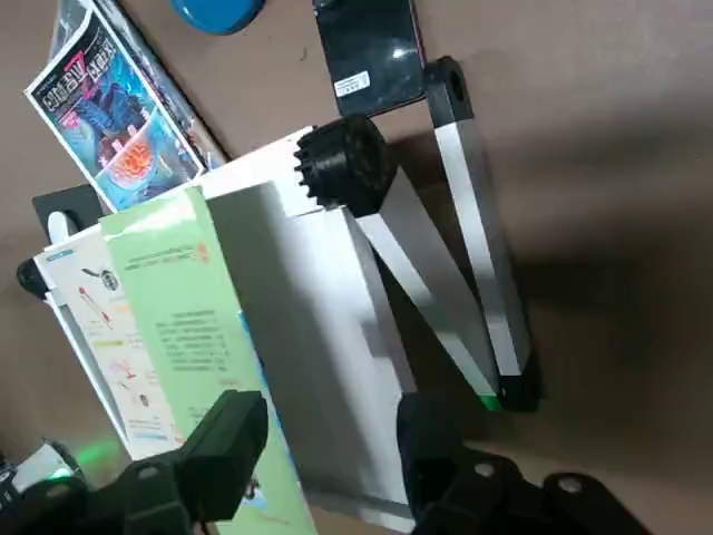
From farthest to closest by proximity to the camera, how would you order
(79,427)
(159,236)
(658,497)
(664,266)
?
1. (79,427)
2. (658,497)
3. (664,266)
4. (159,236)

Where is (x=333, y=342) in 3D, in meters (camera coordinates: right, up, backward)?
(-0.016, -0.044, -0.265)

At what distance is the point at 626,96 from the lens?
24.0 centimetres

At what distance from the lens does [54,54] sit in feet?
1.67

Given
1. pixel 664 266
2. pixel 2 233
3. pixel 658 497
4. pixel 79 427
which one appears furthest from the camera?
pixel 79 427

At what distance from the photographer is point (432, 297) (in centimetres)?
24.2

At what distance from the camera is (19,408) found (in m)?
1.23

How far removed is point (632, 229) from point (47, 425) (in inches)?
54.56

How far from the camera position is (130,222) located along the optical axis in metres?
0.23

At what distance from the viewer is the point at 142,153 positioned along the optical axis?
1.526 feet

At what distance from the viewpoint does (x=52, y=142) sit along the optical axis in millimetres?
600

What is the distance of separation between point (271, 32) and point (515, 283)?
279 mm

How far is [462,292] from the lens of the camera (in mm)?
278

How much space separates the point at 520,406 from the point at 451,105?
21.4cm

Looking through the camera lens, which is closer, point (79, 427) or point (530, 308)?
point (530, 308)

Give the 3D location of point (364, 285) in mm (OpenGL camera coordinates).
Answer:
(3, -7, -226)

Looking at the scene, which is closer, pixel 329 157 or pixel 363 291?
pixel 329 157

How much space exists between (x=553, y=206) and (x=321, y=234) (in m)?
0.15

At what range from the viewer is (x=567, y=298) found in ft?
0.97

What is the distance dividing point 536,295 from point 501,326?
3.9 cm

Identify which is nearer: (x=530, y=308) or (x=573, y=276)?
(x=573, y=276)

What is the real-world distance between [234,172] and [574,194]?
0.21 metres

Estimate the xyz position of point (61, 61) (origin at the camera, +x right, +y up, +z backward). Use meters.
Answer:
(-0.326, 0.230, -0.467)
